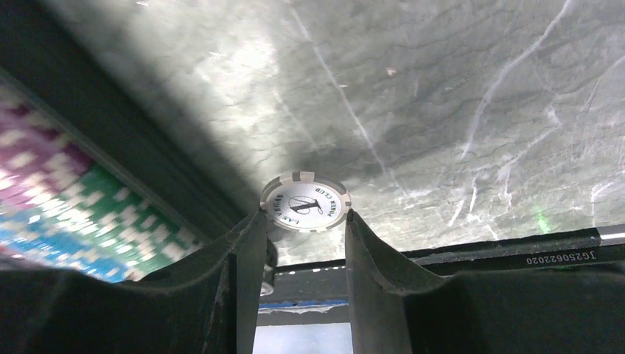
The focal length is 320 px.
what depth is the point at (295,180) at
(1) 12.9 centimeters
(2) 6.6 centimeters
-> (1) 12.9 centimeters
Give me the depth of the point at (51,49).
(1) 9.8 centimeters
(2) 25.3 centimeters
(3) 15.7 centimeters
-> (1) 9.8 centimeters
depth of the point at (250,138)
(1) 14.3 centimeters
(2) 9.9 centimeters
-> (1) 14.3 centimeters
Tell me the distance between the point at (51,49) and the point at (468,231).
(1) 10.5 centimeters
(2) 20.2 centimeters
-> (2) 20.2 centimeters
